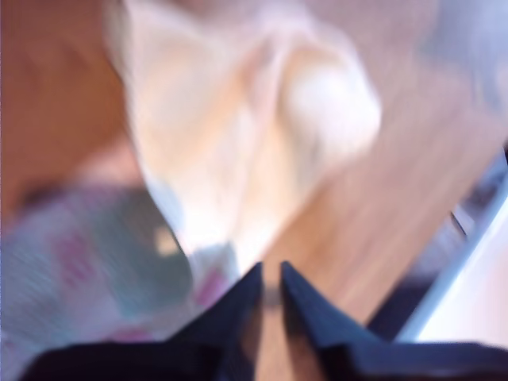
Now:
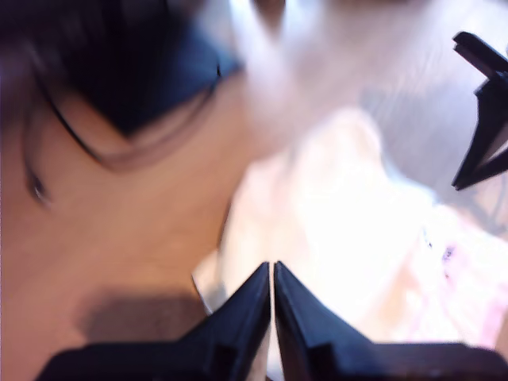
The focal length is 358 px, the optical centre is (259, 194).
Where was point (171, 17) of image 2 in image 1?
out of view
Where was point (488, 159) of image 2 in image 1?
out of view
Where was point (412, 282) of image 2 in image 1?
[304, 117]
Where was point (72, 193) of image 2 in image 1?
out of view
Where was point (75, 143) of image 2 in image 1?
out of view
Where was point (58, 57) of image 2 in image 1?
out of view
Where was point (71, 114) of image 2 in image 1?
out of view
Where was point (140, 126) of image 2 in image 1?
out of view
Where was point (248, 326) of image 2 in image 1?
on the gripper
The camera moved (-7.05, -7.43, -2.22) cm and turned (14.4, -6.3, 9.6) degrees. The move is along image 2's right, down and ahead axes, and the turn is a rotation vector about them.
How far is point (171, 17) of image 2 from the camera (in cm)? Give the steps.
In image 1: out of view, so can't triangulate
Depth ~ 49.1 cm
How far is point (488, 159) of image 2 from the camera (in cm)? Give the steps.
In image 1: out of view, so can't triangulate
Depth ~ 29.0 cm
